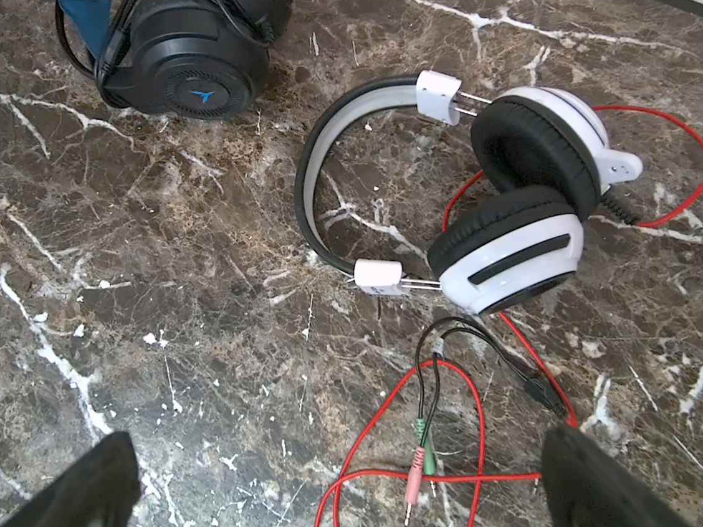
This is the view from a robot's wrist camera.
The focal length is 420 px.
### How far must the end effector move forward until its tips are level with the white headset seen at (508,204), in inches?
Still 6.4 inches.

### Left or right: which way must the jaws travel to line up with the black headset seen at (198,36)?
Looks like left.

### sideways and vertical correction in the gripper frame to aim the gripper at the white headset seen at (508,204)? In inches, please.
It's 4.0 inches right and 0.9 inches down in the gripper's frame.

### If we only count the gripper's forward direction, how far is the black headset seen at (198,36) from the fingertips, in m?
About 0.270 meters along the axis.

